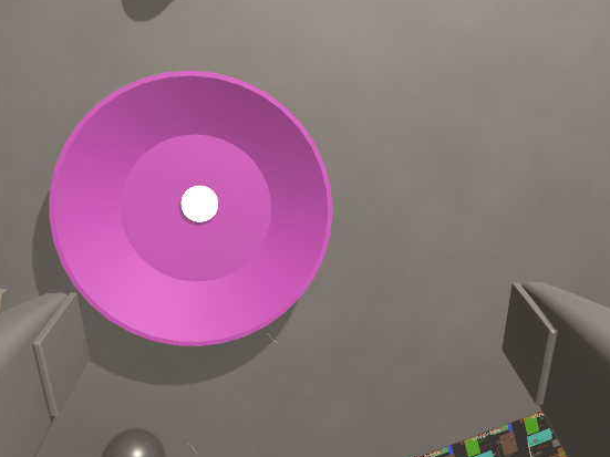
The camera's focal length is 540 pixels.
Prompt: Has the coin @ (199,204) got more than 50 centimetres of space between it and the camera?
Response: No

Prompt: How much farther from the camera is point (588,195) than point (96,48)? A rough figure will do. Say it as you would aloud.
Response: Seven centimetres

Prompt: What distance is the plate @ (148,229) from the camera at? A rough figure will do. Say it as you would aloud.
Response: Thirty-five centimetres

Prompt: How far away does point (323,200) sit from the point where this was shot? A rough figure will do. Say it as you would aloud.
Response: Thirty-four centimetres

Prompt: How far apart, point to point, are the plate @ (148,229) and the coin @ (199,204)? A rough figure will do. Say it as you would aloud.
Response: Four centimetres

